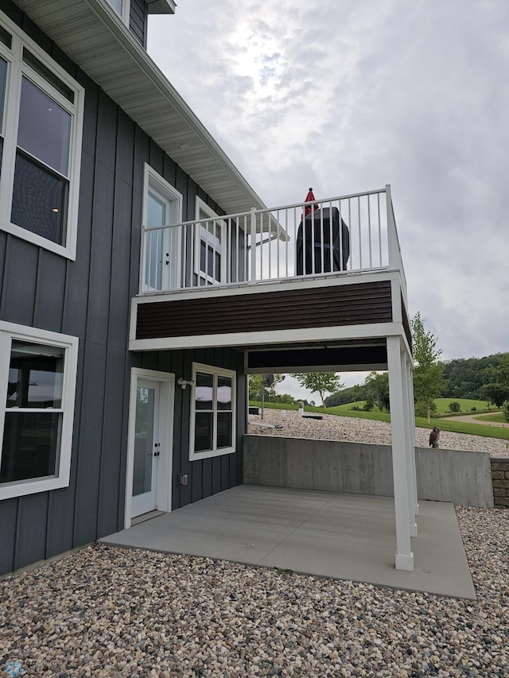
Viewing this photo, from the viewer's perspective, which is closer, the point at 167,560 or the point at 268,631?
the point at 268,631

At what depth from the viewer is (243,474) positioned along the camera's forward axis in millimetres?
8906

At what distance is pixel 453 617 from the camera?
10.3ft

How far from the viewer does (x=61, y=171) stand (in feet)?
15.2

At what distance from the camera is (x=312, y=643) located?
2752mm

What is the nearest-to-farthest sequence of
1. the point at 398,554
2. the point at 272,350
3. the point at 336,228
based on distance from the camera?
the point at 398,554 → the point at 336,228 → the point at 272,350

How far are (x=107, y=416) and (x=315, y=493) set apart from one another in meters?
4.42

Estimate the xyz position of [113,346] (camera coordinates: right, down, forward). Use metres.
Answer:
(-1.70, 0.09, 5.26)

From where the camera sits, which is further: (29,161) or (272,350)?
(272,350)

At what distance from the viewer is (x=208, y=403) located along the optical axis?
764cm

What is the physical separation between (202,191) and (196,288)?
3161mm

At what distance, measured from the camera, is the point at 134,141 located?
5.84 meters

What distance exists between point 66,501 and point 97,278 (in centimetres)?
243

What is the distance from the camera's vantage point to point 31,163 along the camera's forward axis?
14.0 ft

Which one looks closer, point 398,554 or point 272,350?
point 398,554

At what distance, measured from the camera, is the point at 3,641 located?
272 centimetres

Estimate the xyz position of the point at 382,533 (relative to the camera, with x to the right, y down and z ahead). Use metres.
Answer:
(1.56, 2.39, 5.33)

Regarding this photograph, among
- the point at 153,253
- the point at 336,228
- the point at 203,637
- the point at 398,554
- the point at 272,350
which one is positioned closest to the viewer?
the point at 203,637

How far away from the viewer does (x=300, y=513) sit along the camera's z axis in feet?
20.8

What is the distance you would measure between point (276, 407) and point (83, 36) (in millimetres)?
17476

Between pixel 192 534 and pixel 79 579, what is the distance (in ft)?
5.38

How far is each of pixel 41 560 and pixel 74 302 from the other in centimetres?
254

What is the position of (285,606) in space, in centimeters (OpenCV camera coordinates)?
(24, 202, 329)
